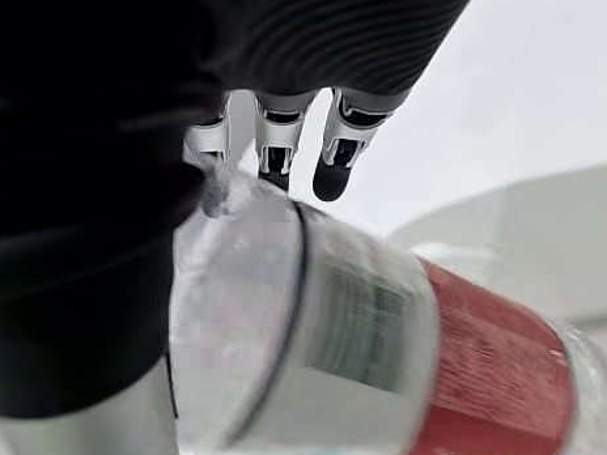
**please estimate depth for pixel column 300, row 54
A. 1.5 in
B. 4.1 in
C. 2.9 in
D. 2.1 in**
C

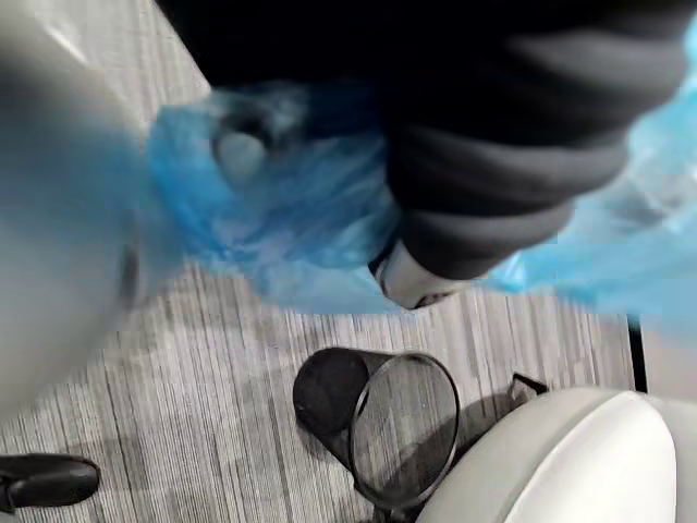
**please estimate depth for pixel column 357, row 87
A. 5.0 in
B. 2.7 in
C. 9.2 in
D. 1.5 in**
B

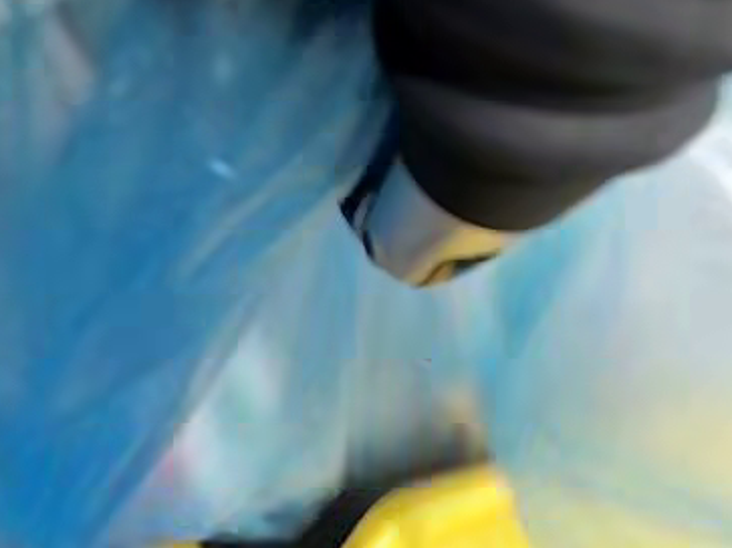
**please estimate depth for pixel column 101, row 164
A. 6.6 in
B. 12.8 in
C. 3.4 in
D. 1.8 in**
C

